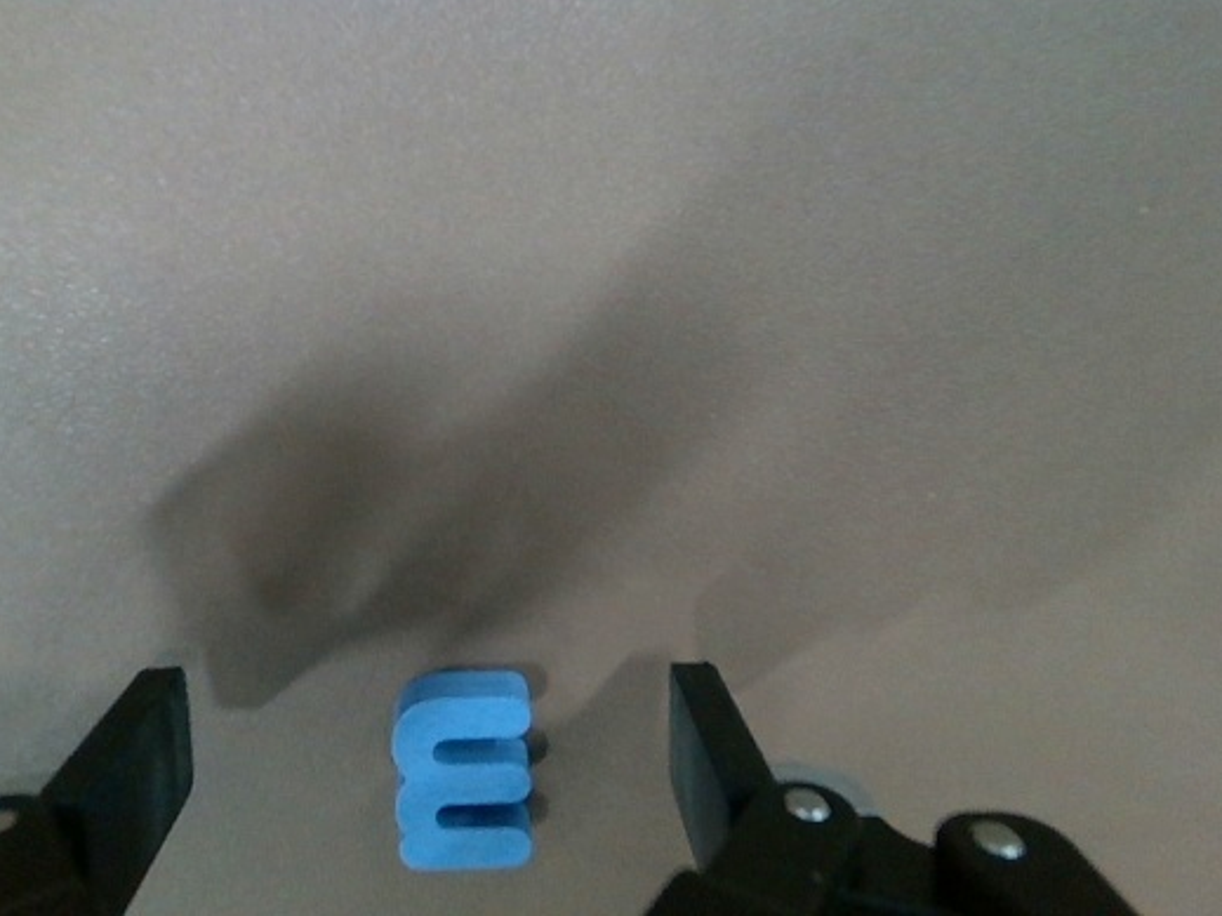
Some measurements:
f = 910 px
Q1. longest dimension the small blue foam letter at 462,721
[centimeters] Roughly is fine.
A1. The estimated length of the small blue foam letter at 462,721 is 3 centimeters.

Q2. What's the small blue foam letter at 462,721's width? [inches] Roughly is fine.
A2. From the image, the width of the small blue foam letter at 462,721 is estimated at 1 inch.

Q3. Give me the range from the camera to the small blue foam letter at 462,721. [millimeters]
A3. In camera coordinates, the small blue foam letter at 462,721 has a depth of 156 millimeters.

